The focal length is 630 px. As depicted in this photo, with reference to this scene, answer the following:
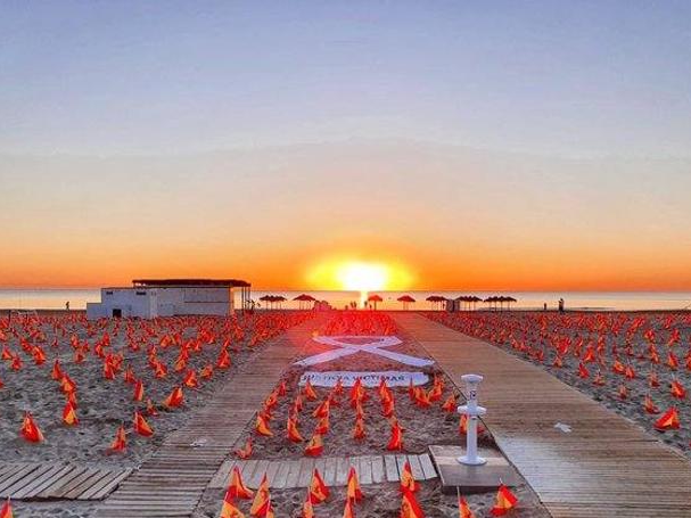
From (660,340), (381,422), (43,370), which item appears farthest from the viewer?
(660,340)

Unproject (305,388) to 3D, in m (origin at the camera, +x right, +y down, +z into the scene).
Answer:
(-1.21, 3.97, 19.16)

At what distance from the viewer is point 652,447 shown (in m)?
12.4

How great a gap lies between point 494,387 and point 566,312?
59431 millimetres

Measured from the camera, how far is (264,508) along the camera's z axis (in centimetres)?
980

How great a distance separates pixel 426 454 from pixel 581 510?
395 centimetres

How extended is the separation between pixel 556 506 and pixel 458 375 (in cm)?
1183

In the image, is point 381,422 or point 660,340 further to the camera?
point 660,340

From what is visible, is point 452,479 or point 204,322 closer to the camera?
point 452,479

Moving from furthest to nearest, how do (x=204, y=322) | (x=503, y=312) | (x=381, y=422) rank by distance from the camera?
1. (x=503, y=312)
2. (x=204, y=322)
3. (x=381, y=422)

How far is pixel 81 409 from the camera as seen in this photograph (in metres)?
17.0

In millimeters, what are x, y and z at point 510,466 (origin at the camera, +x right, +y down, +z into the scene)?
(3044, 3821, 11467)

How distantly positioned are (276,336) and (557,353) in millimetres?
15739

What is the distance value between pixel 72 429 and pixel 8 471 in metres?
3.11

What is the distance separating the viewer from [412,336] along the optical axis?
36218 mm

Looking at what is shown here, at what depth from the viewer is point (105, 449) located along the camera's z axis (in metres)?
13.9

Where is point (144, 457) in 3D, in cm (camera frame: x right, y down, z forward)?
(-429, 422, 1347)

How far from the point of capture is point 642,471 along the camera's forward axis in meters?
11.0

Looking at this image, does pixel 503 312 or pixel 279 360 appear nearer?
pixel 279 360

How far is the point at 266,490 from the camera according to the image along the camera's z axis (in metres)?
9.97

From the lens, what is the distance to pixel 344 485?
11246mm

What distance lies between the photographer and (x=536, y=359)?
25806mm

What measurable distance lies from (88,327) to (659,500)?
124ft
